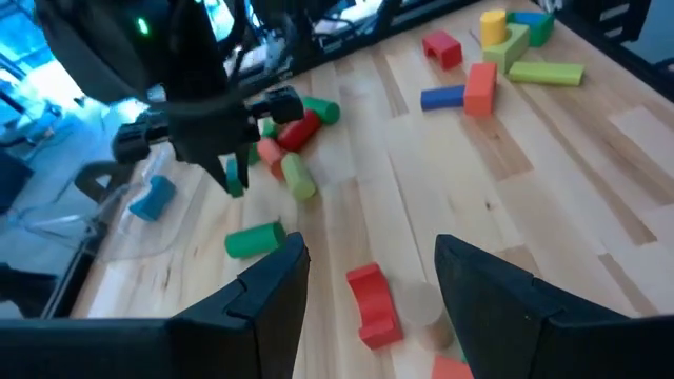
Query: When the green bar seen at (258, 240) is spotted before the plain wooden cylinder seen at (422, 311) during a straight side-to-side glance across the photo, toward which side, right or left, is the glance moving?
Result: Right.
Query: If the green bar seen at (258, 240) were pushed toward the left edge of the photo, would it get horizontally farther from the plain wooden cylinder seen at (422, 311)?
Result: Yes.
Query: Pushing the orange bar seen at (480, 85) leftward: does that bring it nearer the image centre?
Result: Yes.
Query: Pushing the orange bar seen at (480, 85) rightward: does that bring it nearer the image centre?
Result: No.
